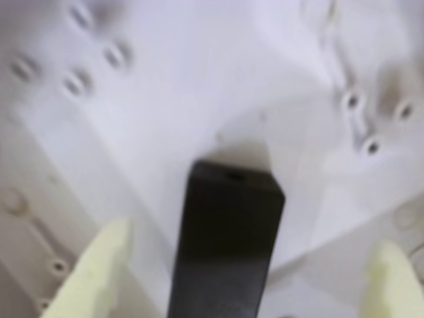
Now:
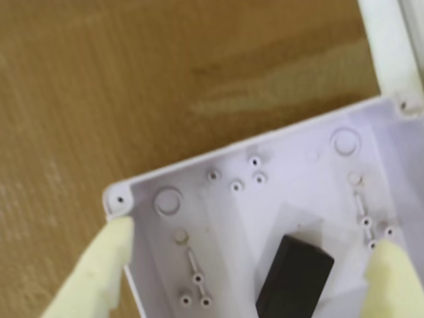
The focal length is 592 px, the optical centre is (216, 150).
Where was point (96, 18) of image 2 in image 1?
out of view
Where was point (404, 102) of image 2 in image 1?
out of view
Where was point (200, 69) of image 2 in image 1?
out of view
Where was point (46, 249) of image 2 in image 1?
out of view
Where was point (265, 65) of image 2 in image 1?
out of view
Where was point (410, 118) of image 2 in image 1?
out of view
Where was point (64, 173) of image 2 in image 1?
out of view
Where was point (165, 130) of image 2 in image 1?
out of view
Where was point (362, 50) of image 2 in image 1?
out of view
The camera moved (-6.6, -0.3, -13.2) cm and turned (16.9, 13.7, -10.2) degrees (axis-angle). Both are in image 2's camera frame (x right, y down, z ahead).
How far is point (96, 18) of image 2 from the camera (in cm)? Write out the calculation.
Same point in image 1: out of view, so can't triangulate
Depth ≈ 26.4 cm
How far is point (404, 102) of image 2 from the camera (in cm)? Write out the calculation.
Same point in image 1: out of view, so can't triangulate
Depth ≈ 23.8 cm
